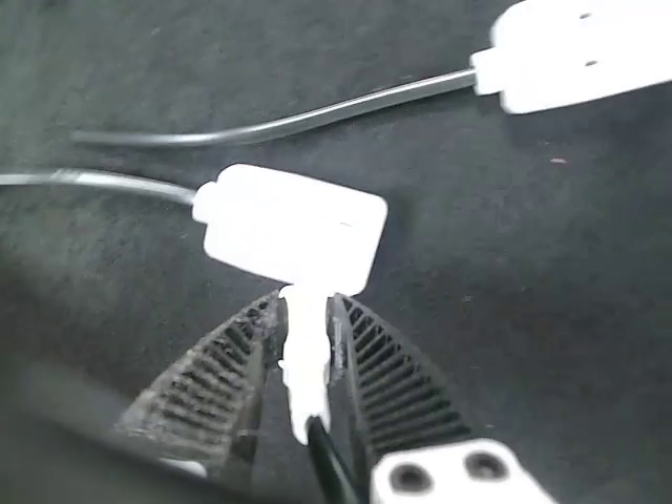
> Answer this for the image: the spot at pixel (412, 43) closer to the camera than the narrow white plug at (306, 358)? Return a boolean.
false
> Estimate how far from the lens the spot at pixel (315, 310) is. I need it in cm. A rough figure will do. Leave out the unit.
13
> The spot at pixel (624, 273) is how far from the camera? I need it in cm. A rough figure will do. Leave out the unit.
16
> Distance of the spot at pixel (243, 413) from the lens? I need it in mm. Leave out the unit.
92
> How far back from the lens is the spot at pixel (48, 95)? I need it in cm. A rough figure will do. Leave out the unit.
16
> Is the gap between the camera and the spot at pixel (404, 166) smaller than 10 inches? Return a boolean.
true
